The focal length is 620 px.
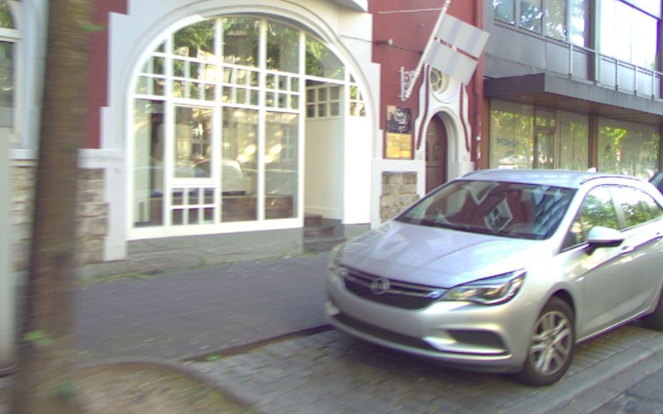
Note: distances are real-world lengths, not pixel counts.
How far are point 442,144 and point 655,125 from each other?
12265 mm

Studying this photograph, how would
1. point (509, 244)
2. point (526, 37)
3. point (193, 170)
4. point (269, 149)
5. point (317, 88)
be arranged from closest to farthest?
point (509, 244), point (193, 170), point (269, 149), point (317, 88), point (526, 37)

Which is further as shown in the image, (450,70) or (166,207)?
(450,70)

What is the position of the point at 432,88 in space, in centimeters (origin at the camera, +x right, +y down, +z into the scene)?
(189, -217, 1218)

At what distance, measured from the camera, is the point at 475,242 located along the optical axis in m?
4.85

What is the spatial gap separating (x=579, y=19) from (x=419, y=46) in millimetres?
8745

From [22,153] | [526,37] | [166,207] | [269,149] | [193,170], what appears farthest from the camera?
[526,37]

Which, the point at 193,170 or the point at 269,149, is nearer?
the point at 193,170

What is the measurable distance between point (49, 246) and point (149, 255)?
53.0 inches

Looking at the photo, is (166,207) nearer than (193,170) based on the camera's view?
Yes

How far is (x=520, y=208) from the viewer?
7.34m

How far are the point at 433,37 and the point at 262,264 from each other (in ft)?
17.0

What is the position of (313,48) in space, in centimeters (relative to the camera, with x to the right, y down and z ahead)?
(-30, -250, 1016)

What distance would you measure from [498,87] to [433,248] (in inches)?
376

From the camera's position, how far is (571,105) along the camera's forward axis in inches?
673

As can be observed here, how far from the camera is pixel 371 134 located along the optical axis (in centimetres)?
1094

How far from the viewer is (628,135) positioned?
66.7ft

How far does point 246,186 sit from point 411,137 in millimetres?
3285

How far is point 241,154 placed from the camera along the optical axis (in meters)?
10.5

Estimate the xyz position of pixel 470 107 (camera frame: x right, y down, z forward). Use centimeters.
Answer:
(277, -198, 1318)

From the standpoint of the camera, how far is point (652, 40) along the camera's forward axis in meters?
21.6

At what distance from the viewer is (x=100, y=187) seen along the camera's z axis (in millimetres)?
7056

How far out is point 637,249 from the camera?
5.85m
